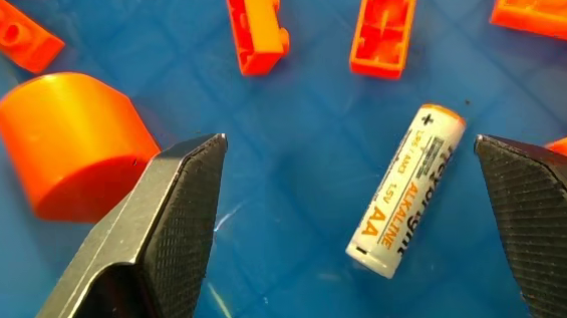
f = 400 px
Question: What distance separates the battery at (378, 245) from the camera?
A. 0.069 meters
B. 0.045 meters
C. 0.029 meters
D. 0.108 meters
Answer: D

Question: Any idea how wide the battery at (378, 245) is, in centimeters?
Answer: 1.4 centimeters

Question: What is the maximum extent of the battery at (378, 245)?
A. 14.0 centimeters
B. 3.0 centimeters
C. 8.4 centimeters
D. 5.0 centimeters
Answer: D

